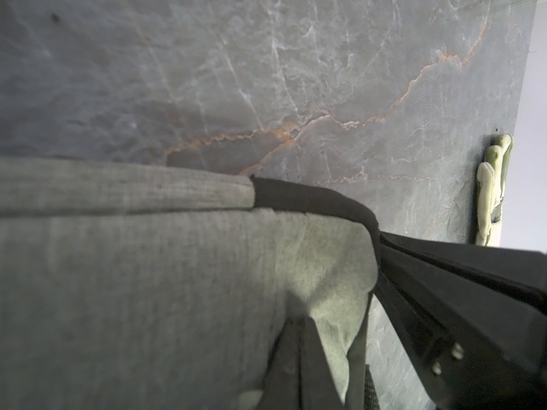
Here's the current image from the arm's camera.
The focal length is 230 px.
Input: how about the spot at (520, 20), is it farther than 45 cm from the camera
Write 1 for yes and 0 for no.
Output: 0
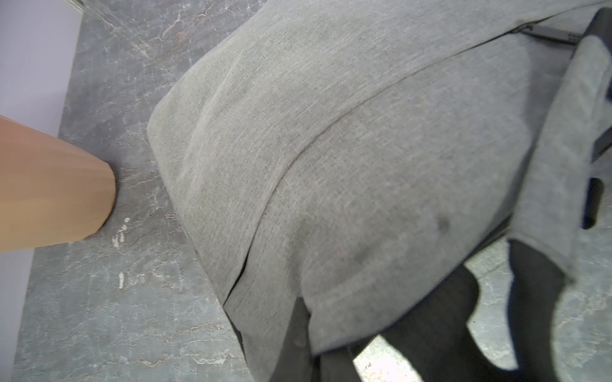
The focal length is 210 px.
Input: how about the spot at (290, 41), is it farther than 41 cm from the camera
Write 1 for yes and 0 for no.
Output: 0
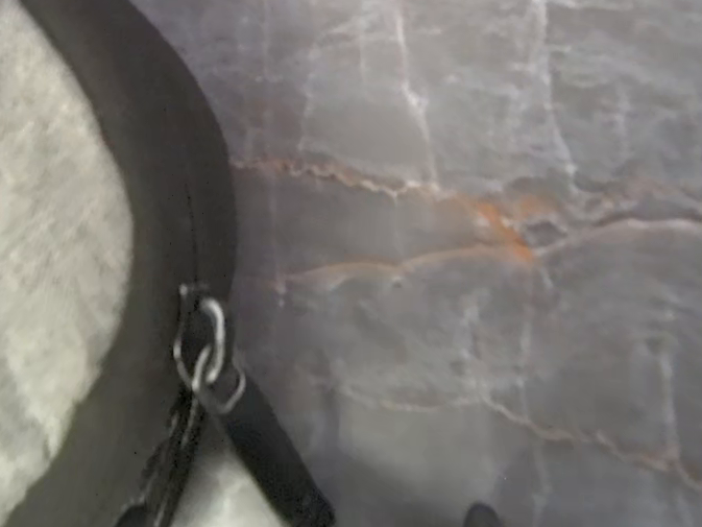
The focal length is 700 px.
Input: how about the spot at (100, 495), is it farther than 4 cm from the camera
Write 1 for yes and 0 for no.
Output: 1
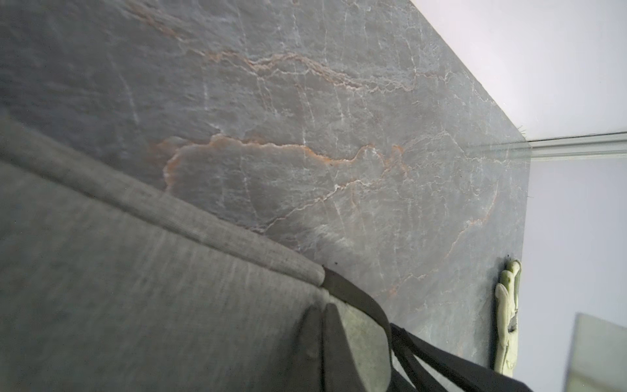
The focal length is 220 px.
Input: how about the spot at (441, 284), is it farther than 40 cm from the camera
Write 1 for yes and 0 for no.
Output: 0
